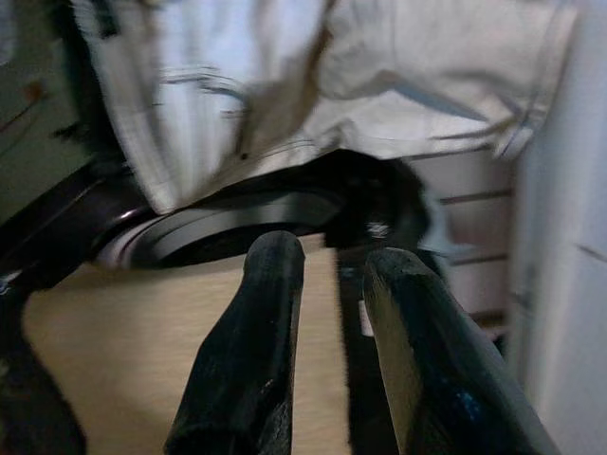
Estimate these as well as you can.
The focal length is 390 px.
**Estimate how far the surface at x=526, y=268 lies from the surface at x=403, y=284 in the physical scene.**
333 millimetres

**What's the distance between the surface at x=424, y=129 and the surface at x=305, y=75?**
112 millimetres

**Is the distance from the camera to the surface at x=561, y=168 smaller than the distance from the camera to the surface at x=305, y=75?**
yep

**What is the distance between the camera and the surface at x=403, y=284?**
75 millimetres

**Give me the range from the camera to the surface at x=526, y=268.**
349 millimetres

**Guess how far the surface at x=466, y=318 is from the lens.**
68 millimetres

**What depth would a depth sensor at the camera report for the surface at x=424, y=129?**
307 millimetres

